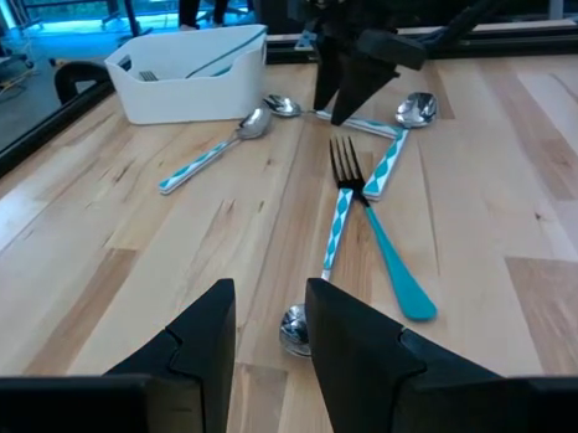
Query: Identify whether the teal handle seen at [418, 308] is left or right of the gripper in the image.
Result: Right.
Query: Looking at this frame, how far are the fingertips from the spoon seen at [252, 128]?
Result: About 15 inches.
Query: How far must you still advance to be level with the teal handle seen at [418, 308]?
Result: About 5 inches.
